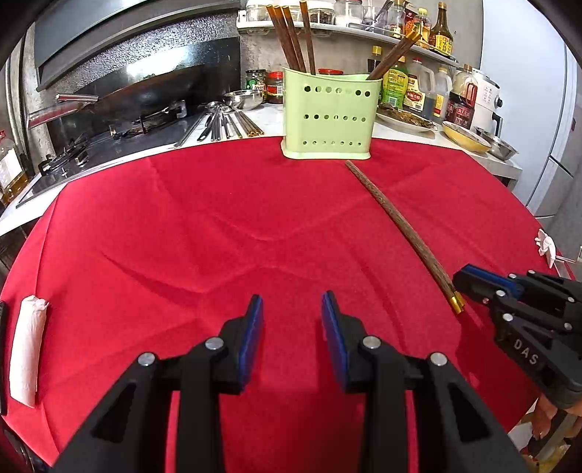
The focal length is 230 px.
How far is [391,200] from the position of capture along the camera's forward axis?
0.258 metres

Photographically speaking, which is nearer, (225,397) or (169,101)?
(225,397)

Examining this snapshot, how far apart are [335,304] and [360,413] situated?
0.253 feet

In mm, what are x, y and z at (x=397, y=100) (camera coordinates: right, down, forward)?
(406, -525, 689)

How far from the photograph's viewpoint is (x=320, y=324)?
0.148 meters

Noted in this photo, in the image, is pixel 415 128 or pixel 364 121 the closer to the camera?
pixel 364 121

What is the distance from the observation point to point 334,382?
11.8cm

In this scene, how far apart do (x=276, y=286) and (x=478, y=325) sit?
0.599 feet

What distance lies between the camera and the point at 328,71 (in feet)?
1.979

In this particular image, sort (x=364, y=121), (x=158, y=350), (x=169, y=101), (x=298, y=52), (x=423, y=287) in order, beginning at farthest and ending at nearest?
(x=169, y=101) > (x=364, y=121) > (x=298, y=52) > (x=423, y=287) > (x=158, y=350)

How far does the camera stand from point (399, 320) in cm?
14.8

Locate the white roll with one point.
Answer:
(28, 352)

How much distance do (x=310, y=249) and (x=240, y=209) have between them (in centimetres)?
9.1

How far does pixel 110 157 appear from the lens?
1.267 feet

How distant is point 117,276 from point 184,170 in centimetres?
19.7

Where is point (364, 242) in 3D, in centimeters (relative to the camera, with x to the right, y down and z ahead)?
(6.9, 0.5, 20.6)

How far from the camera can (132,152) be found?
382mm

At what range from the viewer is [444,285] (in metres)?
0.163
